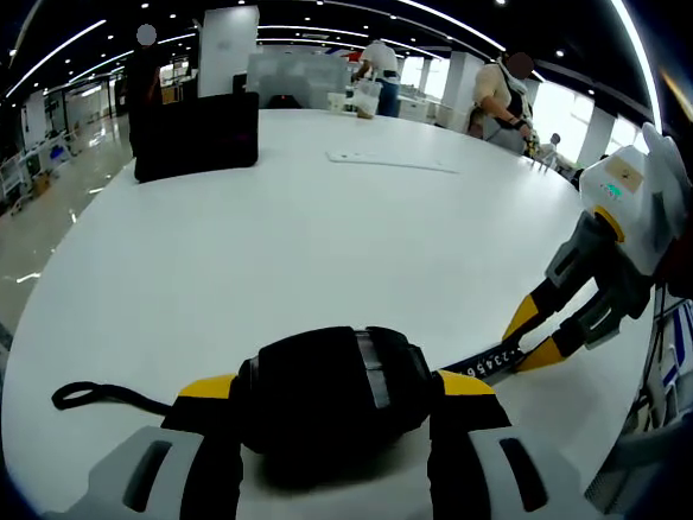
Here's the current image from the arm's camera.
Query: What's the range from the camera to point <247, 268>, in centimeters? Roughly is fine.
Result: About 22 centimeters from the camera.
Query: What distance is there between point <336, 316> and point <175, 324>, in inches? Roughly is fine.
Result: The distance is about 5 inches.
